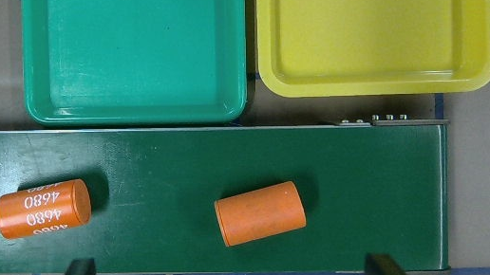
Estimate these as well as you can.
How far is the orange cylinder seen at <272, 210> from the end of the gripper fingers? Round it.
About 28 cm.
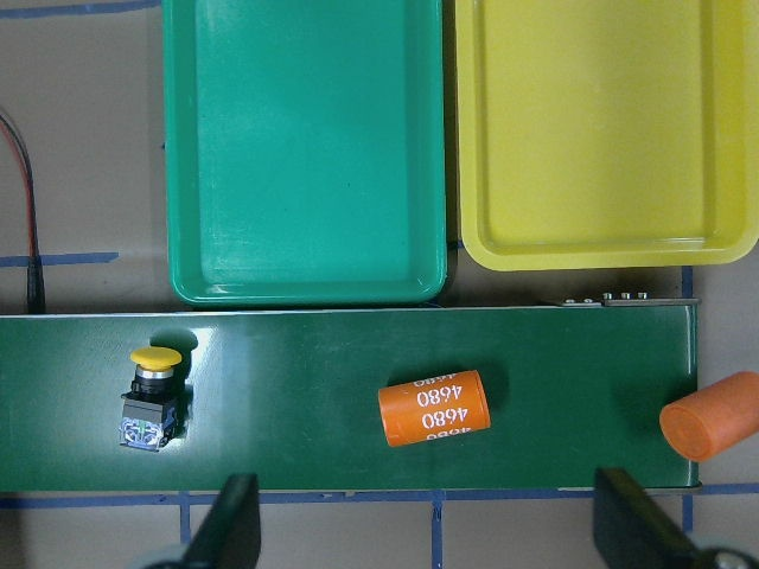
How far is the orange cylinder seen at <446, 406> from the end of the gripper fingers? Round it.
About 28 cm.
